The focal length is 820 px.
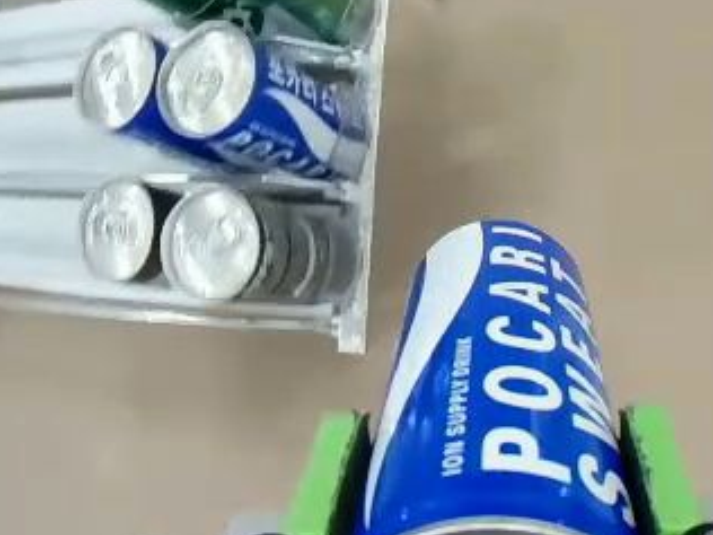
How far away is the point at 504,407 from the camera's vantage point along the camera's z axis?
127 millimetres

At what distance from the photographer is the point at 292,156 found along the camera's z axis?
1.336 feet

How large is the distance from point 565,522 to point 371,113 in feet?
1.28

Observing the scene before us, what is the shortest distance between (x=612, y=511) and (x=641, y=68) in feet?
1.18

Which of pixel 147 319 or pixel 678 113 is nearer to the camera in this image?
pixel 678 113

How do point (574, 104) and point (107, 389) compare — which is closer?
point (574, 104)

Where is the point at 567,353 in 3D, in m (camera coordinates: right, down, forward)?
(0.039, 0.016, 0.148)

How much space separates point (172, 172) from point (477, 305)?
39.2 centimetres

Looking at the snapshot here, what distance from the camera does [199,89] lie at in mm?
357

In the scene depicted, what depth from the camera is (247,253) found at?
1.183 feet

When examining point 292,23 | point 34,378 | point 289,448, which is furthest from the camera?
point 34,378

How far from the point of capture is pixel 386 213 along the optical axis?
0.47 meters

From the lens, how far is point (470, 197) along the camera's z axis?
452 millimetres

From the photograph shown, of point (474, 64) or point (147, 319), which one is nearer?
point (474, 64)

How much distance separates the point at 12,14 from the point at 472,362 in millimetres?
589

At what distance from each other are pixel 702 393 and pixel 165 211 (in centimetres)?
28.8

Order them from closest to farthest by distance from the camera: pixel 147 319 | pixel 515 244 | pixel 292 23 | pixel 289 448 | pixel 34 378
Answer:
pixel 515 244 < pixel 292 23 < pixel 289 448 < pixel 147 319 < pixel 34 378

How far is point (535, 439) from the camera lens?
12.0 cm

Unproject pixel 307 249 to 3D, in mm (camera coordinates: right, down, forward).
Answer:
(-24, -9, 400)

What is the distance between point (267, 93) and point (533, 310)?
22.9cm

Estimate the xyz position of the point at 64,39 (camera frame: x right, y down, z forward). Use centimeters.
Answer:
(-22.6, -16.5, 57.3)

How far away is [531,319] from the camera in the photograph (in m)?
0.15

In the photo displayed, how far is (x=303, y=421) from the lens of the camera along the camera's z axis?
483 millimetres
